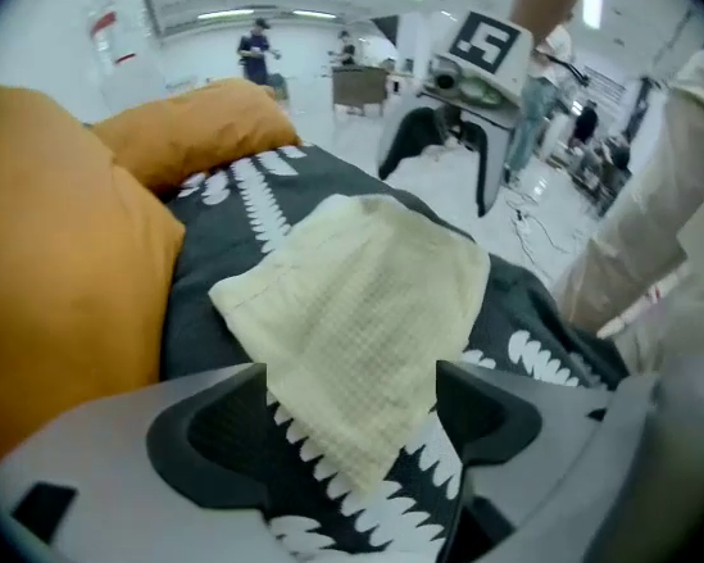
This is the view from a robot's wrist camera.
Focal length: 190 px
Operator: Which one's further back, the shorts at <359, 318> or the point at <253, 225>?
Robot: The point at <253, 225> sits farther back.
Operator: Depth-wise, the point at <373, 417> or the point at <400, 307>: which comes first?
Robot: That's the point at <373, 417>.
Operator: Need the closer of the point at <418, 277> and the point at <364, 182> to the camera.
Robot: The nearer one is the point at <418, 277>.
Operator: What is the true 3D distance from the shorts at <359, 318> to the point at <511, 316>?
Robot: Estimated: 18.3 centimeters.
